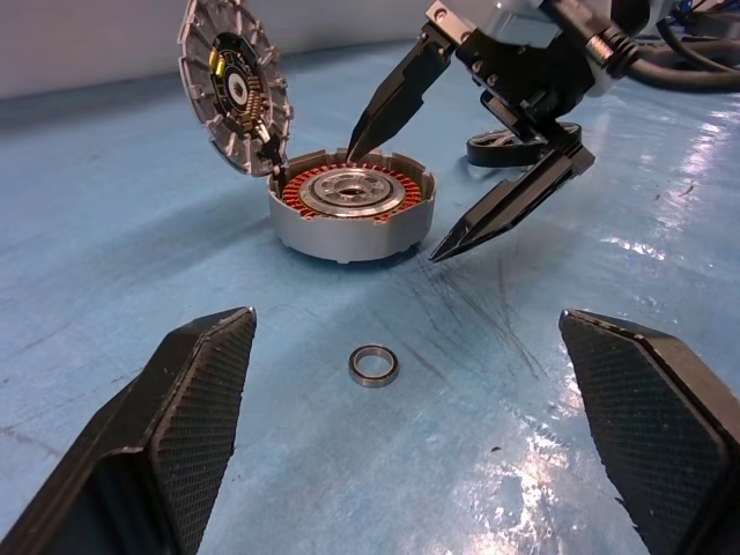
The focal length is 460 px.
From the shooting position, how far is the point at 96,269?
243mm

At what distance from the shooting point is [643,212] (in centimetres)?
28.4

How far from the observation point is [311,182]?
0.261 m

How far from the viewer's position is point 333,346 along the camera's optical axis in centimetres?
19.0

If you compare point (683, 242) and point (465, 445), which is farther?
point (683, 242)

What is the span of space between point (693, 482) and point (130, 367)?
0.612 ft

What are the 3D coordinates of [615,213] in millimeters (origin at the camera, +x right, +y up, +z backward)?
(153, 41, -280)

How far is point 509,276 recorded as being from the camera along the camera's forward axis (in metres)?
0.225

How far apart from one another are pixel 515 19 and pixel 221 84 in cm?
13.9

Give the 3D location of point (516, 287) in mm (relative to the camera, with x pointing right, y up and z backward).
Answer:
(71, -4, -219)

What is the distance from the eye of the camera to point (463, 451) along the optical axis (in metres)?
0.148

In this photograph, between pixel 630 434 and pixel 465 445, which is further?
pixel 465 445

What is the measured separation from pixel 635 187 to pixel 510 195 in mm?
157

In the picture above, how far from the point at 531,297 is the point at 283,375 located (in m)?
0.117

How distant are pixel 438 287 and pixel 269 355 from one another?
3.37 inches

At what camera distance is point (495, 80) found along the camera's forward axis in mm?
212

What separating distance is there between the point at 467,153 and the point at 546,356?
20.5cm

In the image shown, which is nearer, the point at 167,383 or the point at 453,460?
the point at 167,383

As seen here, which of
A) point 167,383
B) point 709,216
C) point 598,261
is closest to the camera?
point 167,383

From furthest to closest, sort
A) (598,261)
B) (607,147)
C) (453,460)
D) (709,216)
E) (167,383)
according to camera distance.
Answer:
1. (607,147)
2. (709,216)
3. (598,261)
4. (453,460)
5. (167,383)

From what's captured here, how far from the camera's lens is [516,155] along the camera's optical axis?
12.91 inches

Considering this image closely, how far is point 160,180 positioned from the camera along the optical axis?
0.335m

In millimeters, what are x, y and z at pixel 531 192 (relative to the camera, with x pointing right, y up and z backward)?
(75, 40, -210)
